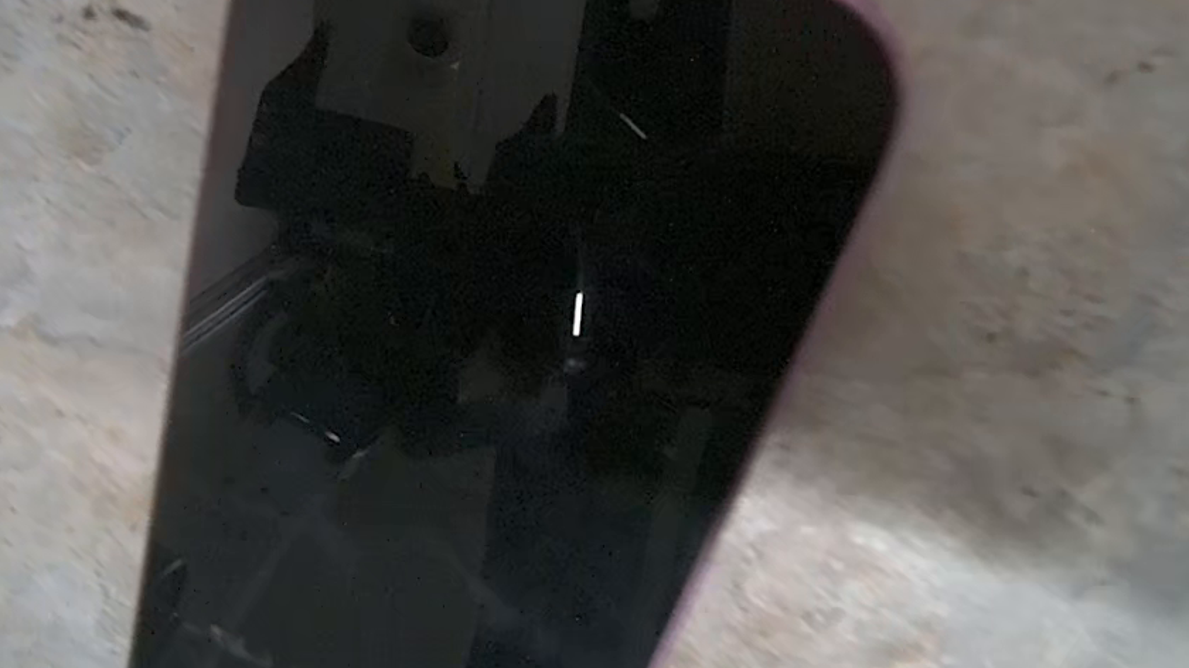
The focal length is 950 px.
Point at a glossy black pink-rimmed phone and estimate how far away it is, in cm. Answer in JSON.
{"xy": [551, 130], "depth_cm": 10.8}
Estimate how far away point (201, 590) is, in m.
0.14
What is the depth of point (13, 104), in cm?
12.4
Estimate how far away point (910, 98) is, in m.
0.10
